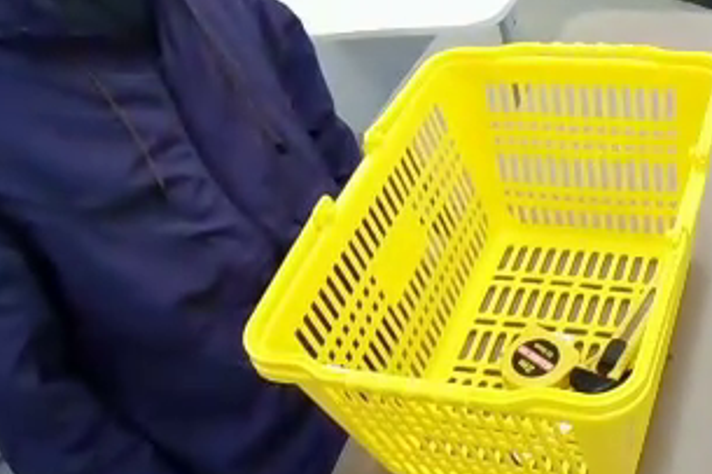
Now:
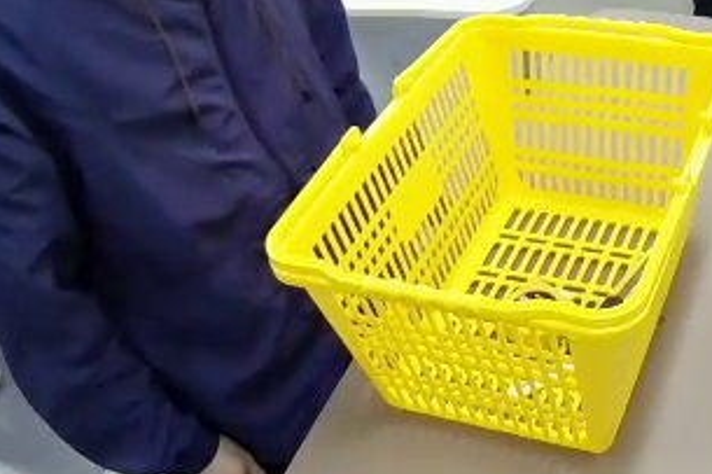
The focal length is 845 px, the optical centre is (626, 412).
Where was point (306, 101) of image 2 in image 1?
[281, 154]
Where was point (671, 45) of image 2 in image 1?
[654, 67]
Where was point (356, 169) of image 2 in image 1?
[331, 241]
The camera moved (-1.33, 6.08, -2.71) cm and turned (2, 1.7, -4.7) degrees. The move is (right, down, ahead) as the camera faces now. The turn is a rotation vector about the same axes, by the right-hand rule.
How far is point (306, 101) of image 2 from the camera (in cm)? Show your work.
In image 1: (281, 154)
Lens distortion: too large to triangulate
Depth ~ 75.2 cm
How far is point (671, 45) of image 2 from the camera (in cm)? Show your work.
In image 1: (654, 67)
Lens distortion: too large to triangulate
Depth ~ 66.6 cm
